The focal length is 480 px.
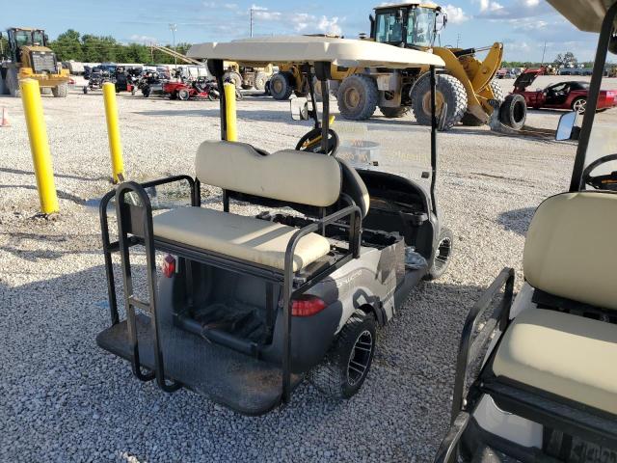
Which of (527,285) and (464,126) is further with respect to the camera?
(464,126)

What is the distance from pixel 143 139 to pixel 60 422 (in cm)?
859

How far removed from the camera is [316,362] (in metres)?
2.33

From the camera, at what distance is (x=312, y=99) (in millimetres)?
4082

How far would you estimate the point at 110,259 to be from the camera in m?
2.47

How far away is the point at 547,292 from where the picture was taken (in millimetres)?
2146

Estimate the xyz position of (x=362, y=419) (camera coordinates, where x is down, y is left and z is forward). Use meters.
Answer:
(0.95, -0.27, 2.43)

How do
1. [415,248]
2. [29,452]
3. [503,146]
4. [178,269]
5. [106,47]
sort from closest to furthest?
[29,452] → [178,269] → [415,248] → [503,146] → [106,47]

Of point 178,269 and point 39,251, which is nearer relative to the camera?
point 178,269

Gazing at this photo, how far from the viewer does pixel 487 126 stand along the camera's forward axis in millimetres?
13109

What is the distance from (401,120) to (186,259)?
12.0m

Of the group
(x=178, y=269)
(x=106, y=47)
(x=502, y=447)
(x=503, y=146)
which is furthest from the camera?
(x=106, y=47)

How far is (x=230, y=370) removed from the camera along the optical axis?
2.33m

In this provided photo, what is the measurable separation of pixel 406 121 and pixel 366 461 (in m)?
12.3

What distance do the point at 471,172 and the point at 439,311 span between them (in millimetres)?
5069

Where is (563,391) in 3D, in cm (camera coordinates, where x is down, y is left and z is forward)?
(51, -81, 152)

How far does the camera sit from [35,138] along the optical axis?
15.5 ft

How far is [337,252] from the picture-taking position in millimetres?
2742

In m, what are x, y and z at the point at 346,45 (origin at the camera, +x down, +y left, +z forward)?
(-0.84, -0.17, 2.17)

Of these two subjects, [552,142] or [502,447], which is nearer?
[502,447]

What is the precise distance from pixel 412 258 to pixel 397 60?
5.00ft

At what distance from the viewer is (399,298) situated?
3.13 m

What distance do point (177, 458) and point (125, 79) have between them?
985 inches
